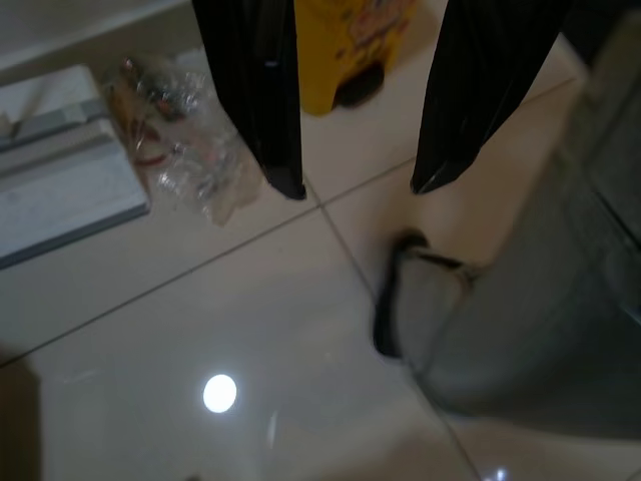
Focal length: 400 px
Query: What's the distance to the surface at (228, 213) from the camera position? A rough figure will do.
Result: 0.59 m
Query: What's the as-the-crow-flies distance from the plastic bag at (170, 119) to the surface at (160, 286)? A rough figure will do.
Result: 0.24 m
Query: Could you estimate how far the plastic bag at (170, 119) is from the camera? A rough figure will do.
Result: 0.55 m
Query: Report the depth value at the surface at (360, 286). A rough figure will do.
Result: 0.61 m
